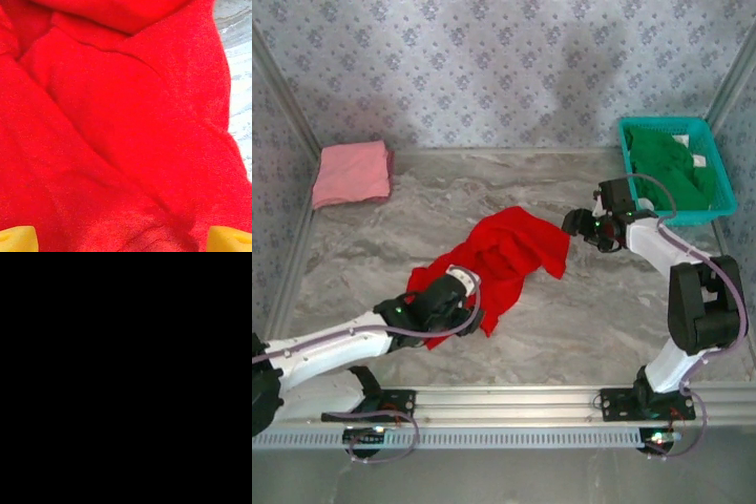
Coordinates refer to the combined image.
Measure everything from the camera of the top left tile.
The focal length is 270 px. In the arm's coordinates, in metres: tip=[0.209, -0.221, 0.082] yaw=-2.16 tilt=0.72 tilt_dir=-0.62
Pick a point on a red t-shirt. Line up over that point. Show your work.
Red t-shirt: at (75, 134)
Going straight down, the gripper lands at: (119, 234)
Error right in the image ≈ -0.024 m
Error up in the image ≈ 0.052 m
Image right, in the arm's axes = (cos(yaw), sin(yaw)) = (cos(-2.16), sin(-2.16)) = (-0.556, -0.831)
Image up, in the arm's axes = (-sin(yaw), cos(yaw)) = (0.831, -0.556)
Move = error right × image right + error up × image up = -0.024 × (-0.556, -0.831) + 0.052 × (0.831, -0.556) = (0.057, -0.009) m
Goal = tip + move = (0.209, -0.221) + (0.057, -0.009) = (0.266, -0.230) m
Distance to move = √(0.057² + (-0.009)²) = 0.058 m
Lined up already (within 0.02 m)? 0.058 ≥ 0.02, so no
